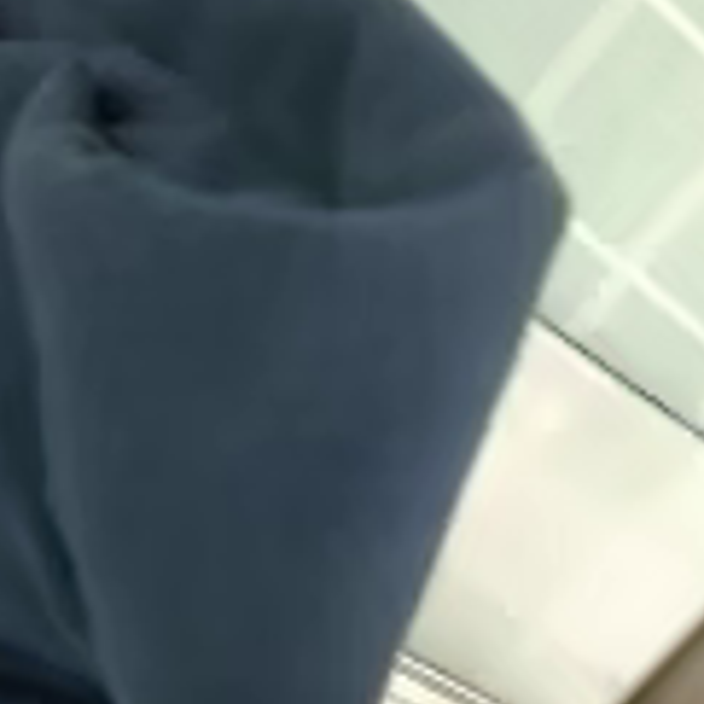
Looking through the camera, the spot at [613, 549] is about 16.9 inches away.
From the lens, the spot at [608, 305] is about 15.6 inches away.
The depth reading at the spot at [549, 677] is 17.3 inches.
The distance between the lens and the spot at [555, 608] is 17.0 inches.
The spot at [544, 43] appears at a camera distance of 14.4 inches.
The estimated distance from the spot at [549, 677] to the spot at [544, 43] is 8.0 inches.
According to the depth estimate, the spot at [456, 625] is 16.7 inches from the camera.
